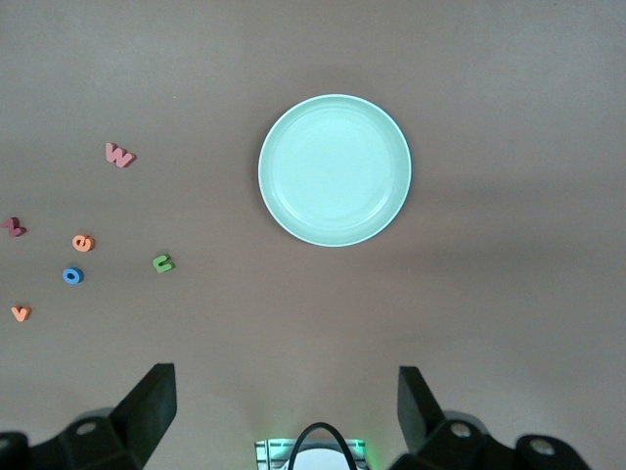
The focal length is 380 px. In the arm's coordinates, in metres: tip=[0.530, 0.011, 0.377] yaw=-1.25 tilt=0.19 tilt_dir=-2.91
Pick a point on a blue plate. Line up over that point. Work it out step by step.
Blue plate: at (335, 159)
Going straight down, the gripper lands at: (308, 198)
Offset right in the picture ≈ 0.037 m
Offset up in the picture ≈ 0.053 m
Picture right, in the arm's axes = (cos(yaw), sin(yaw)) = (cos(-1.25), sin(-1.25)) = (0.315, -0.949)
Picture up, in the arm's axes = (-sin(yaw), cos(yaw)) = (0.949, 0.315)
Move = offset right × picture right + offset up × picture up = 0.037 × (0.315, -0.949) + 0.053 × (0.949, 0.315) = (0.062, -0.018) m
Goal = tip + move = (0.530, 0.011) + (0.062, -0.018) = (0.592, -0.007) m
Length of the move = √(0.062² + (-0.018)²) = 0.065 m
Lined up before moving (within 0.02 m)? 0.065 ≥ 0.02, so no
